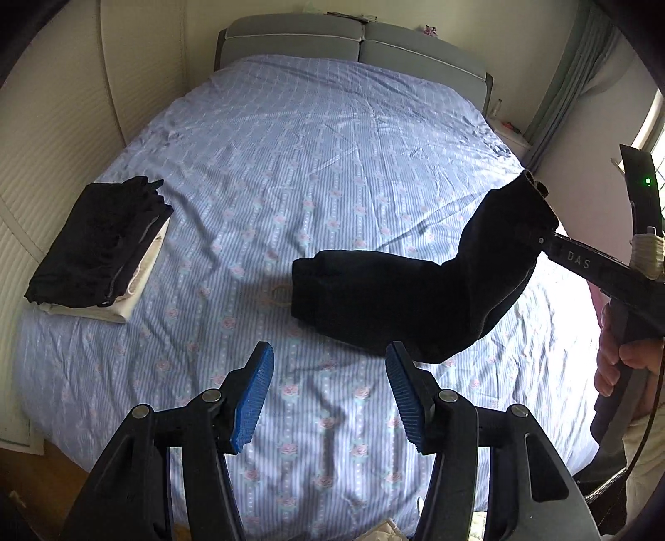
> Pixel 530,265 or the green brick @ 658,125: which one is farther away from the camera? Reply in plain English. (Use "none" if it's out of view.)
none
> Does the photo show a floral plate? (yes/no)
No
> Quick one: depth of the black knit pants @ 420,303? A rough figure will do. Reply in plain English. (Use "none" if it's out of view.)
I'd say 0.32 m.
